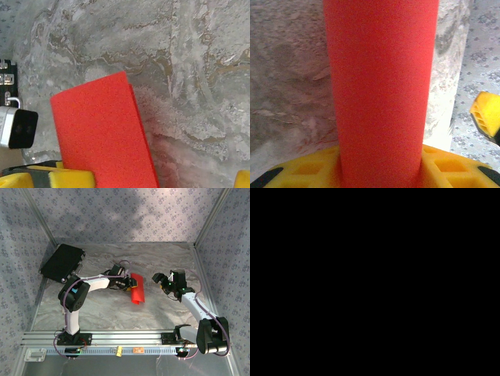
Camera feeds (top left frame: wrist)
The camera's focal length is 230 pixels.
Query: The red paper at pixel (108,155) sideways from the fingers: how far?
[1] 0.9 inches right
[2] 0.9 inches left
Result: 2
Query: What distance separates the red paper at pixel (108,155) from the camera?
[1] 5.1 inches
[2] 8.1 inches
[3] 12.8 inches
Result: 2
